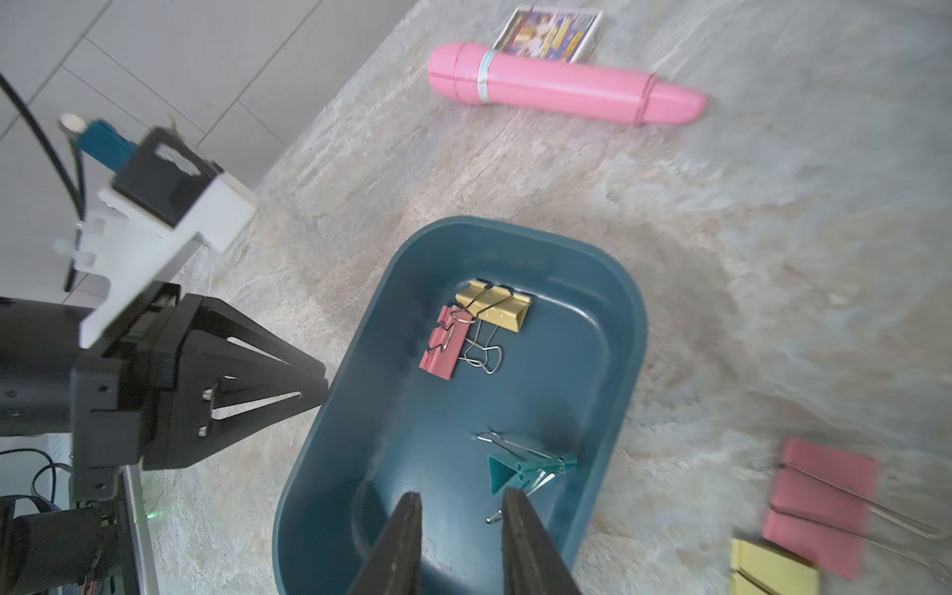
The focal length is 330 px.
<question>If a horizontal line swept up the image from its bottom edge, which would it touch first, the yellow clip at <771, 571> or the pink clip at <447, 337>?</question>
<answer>the yellow clip</answer>
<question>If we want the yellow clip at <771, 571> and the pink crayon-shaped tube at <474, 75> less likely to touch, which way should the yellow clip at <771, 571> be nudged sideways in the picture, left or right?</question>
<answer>right</answer>
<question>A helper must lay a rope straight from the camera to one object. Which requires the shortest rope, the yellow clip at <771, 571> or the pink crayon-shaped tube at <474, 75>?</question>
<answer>the yellow clip</answer>
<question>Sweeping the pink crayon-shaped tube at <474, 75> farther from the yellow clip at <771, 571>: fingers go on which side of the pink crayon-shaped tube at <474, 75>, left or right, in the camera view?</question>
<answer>right</answer>
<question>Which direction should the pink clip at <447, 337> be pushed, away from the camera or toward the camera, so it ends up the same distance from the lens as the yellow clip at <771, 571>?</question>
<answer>toward the camera</answer>
